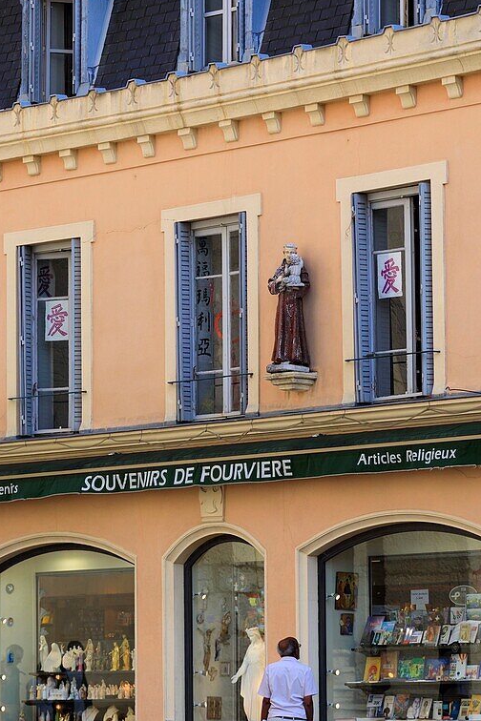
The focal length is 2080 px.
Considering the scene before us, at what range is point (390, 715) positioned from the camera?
21.0m

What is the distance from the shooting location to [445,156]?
2070 centimetres

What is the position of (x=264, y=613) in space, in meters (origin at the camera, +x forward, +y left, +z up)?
(21.91, -0.26, -2.68)

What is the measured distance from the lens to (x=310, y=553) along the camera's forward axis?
70.7ft

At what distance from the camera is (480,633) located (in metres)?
20.3

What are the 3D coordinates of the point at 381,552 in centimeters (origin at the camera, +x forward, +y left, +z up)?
(2127, -144, -197)

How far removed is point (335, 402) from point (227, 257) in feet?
7.56

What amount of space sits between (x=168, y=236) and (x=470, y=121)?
3972 mm

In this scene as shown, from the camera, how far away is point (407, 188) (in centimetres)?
2116

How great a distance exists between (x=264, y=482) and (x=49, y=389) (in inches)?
139

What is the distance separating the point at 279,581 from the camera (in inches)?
854

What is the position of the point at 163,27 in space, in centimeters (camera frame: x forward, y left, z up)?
(2345, 86, 374)

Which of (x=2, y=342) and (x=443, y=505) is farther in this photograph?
(x=2, y=342)

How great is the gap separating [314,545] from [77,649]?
382 centimetres

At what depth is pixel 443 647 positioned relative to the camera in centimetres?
2066

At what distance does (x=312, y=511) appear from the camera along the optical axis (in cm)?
2146

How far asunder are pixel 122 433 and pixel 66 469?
2.60ft

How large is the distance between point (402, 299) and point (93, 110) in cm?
449

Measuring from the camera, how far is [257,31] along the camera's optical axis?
2246 centimetres
